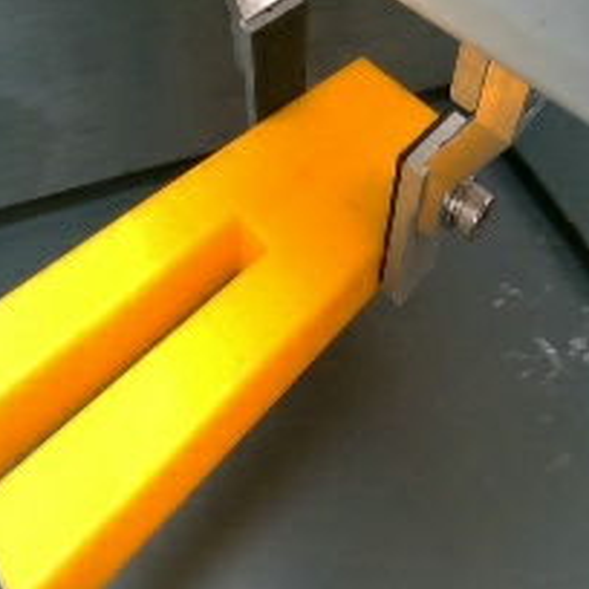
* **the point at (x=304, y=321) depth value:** 0.108 m.
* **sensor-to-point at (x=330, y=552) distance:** 0.149 m.
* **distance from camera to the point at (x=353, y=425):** 0.170 m.
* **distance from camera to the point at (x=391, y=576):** 0.146 m.
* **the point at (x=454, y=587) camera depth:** 0.145 m.
